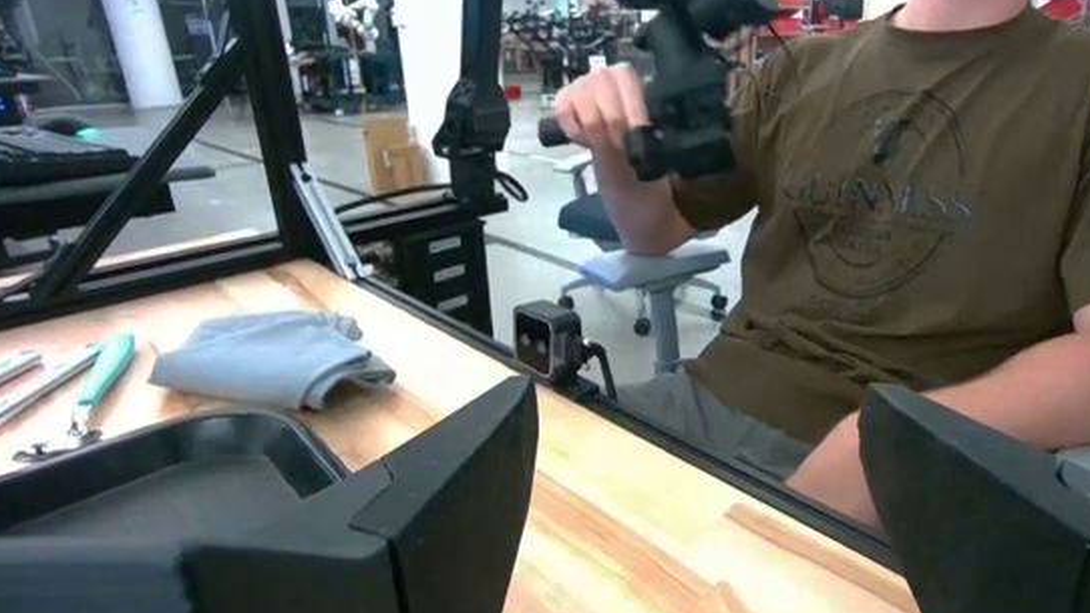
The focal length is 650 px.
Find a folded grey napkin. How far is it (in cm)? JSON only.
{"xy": [272, 356], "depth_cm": 45.1}
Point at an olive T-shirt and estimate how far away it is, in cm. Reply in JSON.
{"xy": [956, 228], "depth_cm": 53.5}
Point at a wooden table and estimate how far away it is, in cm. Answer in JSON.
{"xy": [634, 545], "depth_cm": 32.5}
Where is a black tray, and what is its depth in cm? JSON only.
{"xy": [182, 465], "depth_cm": 38.1}
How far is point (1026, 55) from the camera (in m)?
0.529
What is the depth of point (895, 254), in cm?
56.4
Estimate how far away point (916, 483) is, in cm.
8.7
